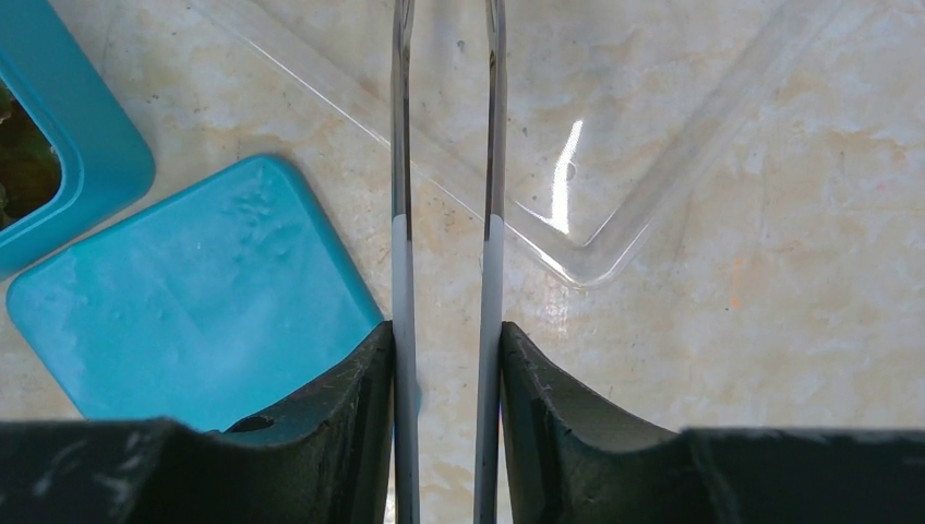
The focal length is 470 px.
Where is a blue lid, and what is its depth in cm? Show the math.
Position in the image: (203, 306)
Edge pixels: (61, 384), (336, 234)
Span in pixels = √((336 − 61)² + (384 − 234)²) = 313 px
True span ≈ 18.7 cm
Distance from the camera = focal length × true span ÷ span in pixels = 470 × 18.7 ÷ 313 = 28.1 cm
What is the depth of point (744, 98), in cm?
26.1
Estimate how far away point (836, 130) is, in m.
0.267
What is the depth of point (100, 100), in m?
0.237
